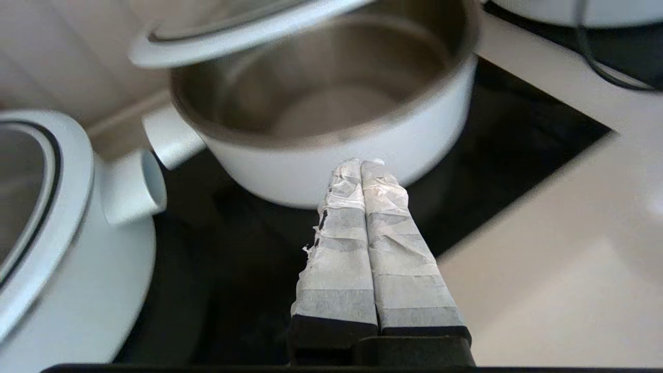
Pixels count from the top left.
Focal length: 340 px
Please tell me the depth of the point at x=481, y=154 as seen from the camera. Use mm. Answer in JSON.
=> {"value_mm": 363}
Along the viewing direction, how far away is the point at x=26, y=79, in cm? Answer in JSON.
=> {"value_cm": 41.6}
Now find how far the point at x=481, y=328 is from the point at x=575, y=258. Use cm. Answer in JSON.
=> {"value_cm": 10.5}
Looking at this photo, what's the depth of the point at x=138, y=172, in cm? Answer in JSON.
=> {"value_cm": 30.3}
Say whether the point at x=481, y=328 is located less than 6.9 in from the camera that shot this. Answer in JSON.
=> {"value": false}
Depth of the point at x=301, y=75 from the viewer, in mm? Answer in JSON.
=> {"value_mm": 467}
